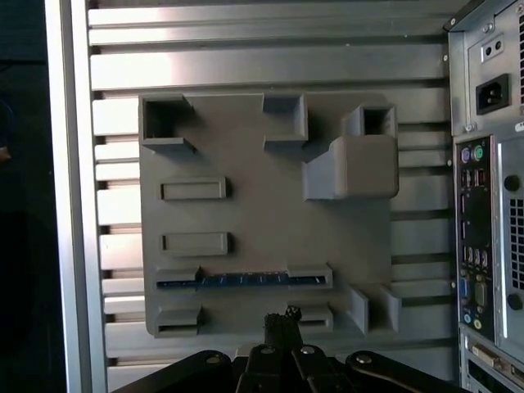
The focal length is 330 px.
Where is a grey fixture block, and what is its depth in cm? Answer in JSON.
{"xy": [199, 187], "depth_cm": 26.9}
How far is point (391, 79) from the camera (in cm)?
28.7
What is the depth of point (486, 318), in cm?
24.6
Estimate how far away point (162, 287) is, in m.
0.256
